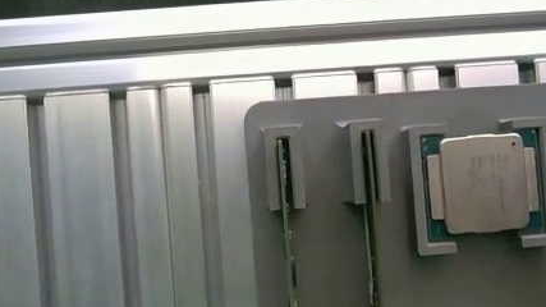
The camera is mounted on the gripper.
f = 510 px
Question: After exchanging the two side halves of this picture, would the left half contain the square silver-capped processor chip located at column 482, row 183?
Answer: Yes

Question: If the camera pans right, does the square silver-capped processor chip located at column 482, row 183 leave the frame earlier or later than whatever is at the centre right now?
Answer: Later

